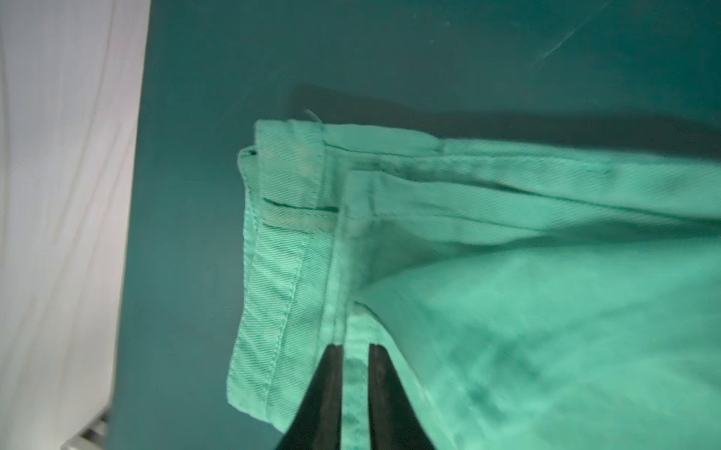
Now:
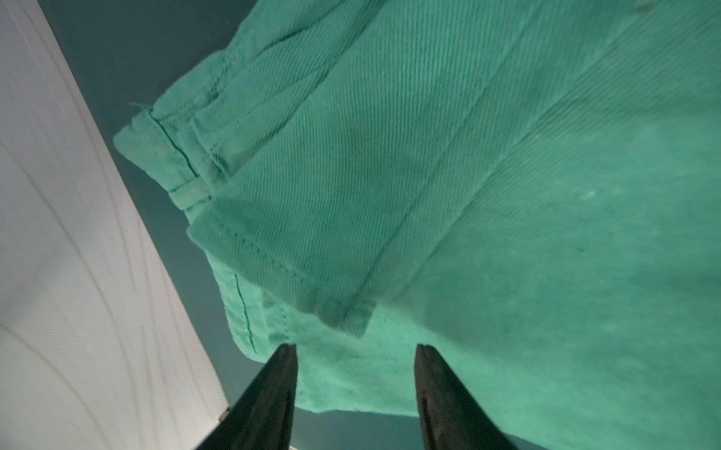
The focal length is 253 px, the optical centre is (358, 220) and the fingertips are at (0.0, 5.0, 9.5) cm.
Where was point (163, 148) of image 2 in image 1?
[310, 169]
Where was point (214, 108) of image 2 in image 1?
[415, 187]
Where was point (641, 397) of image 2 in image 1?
out of view
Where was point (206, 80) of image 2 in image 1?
[408, 151]
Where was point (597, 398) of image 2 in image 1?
out of view
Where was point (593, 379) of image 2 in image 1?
out of view
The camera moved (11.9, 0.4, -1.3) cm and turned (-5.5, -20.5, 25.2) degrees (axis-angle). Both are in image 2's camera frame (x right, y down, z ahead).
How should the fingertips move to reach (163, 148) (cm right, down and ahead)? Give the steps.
In image 1: (310, 169)
Lens distortion: small
Without the rotation = (310, 169) rotated by (5.5, 20.5, -25.2) degrees = (376, 151)
Shift in x = 376 - 163 = 213 px
Pixels from centre = 376 - 358 = 18 px
Depth = (focal length * move right - pixels from centre * move ahead) / shift = (253 * 11.9 - 18 * (-1.3)) / 213 = (3010.7 - (-23.4)) / 213 = 3034.1 / 213 = 14.2 cm
Right of the camera ~ -11.0 cm
Down from the camera ~ -3.8 cm
From the fingertips = (right, down, depth) - fingertips = (-11.0, -3.8, 14.2) - (0.0, 5.0, 9.5) = (-11.0, -8.8, 4.7) cm
Is that point where the fingertips would close? no
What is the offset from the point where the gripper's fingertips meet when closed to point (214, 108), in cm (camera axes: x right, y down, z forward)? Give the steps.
In image 1: (415, 187)
Lens distortion: small
Without the rotation = (415, 187) rotated by (5.5, 20.5, -25.2) degrees = (492, 108)
Shift in x = 492 - 214 = 278 px
Pixels from centre = 492 - 358 = 134 px
Depth = (focal length * move right - pixels from centre * move ahead) / shift = (253 * 11.9 - 134 * (-1.3)) / 278 = (3010.7 - (-174.2)) / 278 = 3184.9 / 278 = 11.5 cm
Right of the camera ~ -6.6 cm
Down from the camera ~ -4.7 cm
From the fingertips = (right, down, depth) - fingertips = (-6.6, -4.7, 11.5) - (0.0, 5.0, 9.5) = (-6.6, -9.7, 2.0) cm
Is that point where the fingertips would close? no
